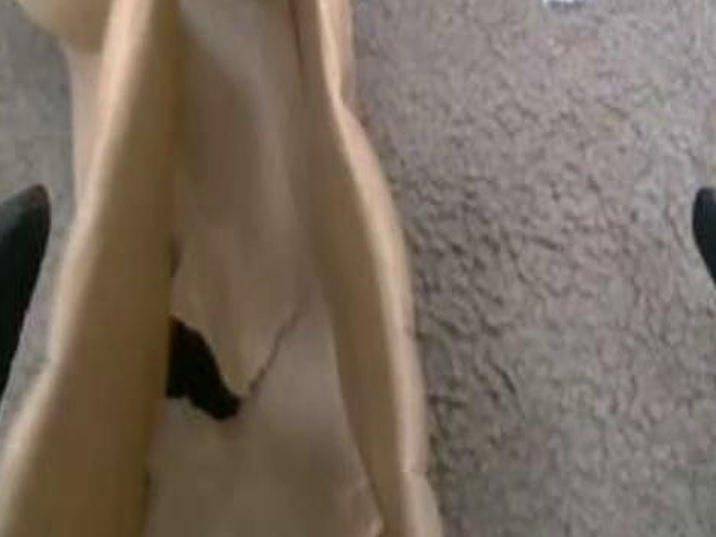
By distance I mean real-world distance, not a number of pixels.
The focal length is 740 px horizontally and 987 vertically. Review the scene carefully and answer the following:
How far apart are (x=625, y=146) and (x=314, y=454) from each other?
0.094 meters

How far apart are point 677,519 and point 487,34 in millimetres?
96

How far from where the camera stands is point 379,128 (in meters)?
0.179

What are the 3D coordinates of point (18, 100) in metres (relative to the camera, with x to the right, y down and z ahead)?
(-0.085, -0.031, 0.177)

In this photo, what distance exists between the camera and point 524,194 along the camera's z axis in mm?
175

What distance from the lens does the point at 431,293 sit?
16.5 cm

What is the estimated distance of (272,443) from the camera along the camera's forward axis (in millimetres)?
152

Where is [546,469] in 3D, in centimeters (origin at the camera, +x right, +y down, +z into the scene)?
(3.8, 3.0, 15.4)

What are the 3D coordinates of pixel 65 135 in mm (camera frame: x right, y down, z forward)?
(-71, -24, 174)

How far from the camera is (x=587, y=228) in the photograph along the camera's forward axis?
0.173 m

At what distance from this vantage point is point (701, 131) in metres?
0.185

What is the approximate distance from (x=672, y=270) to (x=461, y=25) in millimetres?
68

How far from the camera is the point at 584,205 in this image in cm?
17.5

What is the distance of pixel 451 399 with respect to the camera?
0.517ft

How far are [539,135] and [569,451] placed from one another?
0.058 metres

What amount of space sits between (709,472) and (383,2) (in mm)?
112

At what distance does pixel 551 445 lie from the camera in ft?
0.512
